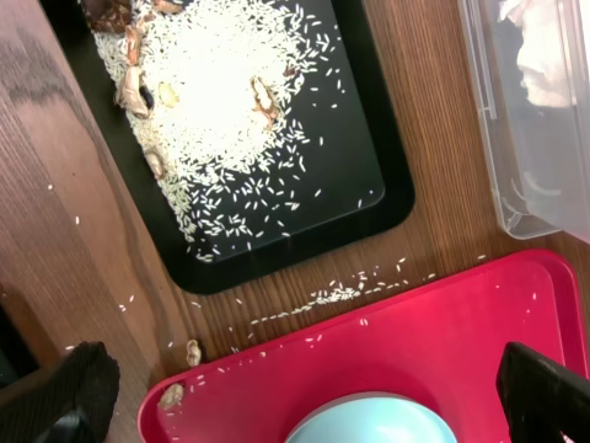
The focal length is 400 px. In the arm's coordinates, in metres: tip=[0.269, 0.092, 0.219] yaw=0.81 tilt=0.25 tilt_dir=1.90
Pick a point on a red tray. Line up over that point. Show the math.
Red tray: pixel (414, 346)
Where the gripper would land: (273, 197)
Offset right in the picture ~ 0.129 m
Offset up in the picture ~ -0.142 m
Picture right, in the arm's axes = (cos(yaw), sin(yaw)) = (cos(0.81), sin(0.81)) = (0.689, 0.724)
Picture up, in the arm's axes = (-sin(yaw), cos(yaw)) = (-0.724, 0.689)
Move = offset right * picture right + offset up * picture up = 0.129 * (0.689, 0.724) + (-0.142) * (-0.724, 0.689) = (0.192, -0.004) m
New position = tip + move = (0.269, 0.092) + (0.192, -0.004) = (0.461, 0.088) m
Distance to move = sqrt(0.192**2 + (-0.004)**2) = 0.192 m
Lined up to begin with (within 0.02 m)? 0.192 >= 0.02, so no
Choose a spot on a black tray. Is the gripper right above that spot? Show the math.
Black tray: pixel (358, 166)
Where the gripper would land: (273, 197)
Offset right in the picture ~ 0.068 m
Offset up in the picture ~ 0.025 m
Picture right, in the arm's axes = (cos(yaw), sin(yaw)) = (cos(0.81), sin(0.81)) = (0.689, 0.724)
Picture up, in the arm's axes = (-sin(yaw), cos(yaw)) = (-0.724, 0.689)
Move = offset right * picture right + offset up * picture up = 0.068 * (0.689, 0.724) + 0.025 * (-0.724, 0.689) = (0.029, 0.066) m
New position = tip + move = (0.269, 0.092) + (0.029, 0.066) = (0.298, 0.158) m
Distance to move = sqrt(0.029**2 + 0.066**2) = 0.072 m
Lined up (within 0.02 m)? 0.072 >= 0.02, so no
